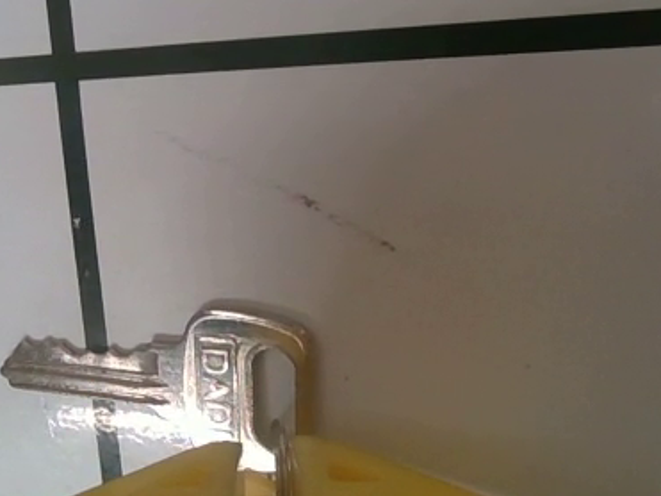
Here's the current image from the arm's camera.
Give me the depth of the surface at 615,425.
about 9.4 cm

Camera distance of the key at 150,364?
about 10.7 cm

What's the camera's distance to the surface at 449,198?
about 9.1 cm

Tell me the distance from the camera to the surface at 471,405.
about 9.8 cm

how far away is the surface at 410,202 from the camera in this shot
about 9.2 cm

